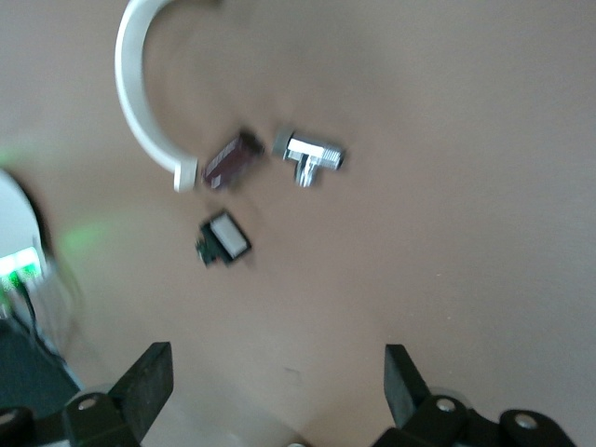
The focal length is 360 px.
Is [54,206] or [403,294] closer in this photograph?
[403,294]

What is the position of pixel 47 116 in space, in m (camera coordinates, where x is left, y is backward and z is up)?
(0.315, -0.444, 0.137)

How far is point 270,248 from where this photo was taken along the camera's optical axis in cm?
37.1

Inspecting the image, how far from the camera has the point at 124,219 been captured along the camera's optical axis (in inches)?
17.81

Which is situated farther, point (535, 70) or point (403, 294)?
point (403, 294)

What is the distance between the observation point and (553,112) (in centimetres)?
23.1

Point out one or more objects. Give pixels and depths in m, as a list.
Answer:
- black switch (223,240): 0.356 m
- metal fitting (309,155): 0.295 m

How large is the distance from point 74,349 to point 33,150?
36.5cm

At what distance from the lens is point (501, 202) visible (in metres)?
0.263

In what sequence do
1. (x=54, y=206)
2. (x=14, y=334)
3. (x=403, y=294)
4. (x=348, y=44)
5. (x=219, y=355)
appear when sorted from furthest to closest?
(x=14, y=334)
(x=54, y=206)
(x=219, y=355)
(x=403, y=294)
(x=348, y=44)

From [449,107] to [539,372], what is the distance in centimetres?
23.0

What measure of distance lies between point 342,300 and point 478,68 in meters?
0.227

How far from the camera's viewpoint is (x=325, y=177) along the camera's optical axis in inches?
12.39

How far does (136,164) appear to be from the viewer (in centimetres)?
40.8

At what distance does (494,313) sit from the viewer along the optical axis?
0.295 metres

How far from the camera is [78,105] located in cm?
41.4

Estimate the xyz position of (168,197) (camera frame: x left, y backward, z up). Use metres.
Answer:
(0.150, -0.407, 0.033)

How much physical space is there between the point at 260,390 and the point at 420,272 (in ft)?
0.910
